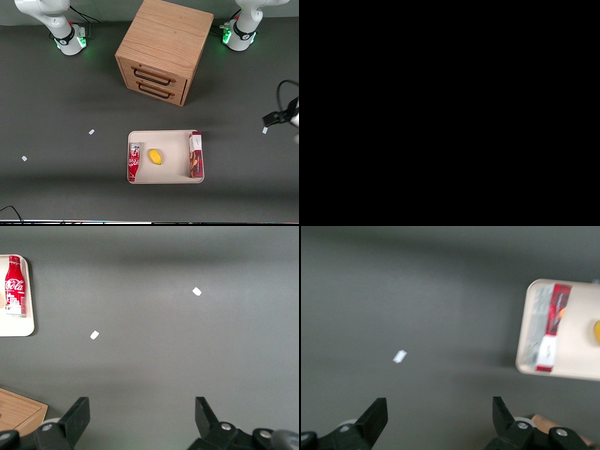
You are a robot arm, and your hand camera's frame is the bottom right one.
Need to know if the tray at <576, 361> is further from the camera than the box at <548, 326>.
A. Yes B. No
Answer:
A
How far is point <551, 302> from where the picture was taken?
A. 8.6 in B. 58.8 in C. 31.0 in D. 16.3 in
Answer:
D
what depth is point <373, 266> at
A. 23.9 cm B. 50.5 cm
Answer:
B
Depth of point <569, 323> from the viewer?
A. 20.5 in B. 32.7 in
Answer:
A
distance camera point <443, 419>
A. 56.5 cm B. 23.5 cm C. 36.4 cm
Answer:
A
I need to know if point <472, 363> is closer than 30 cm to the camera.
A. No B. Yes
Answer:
A
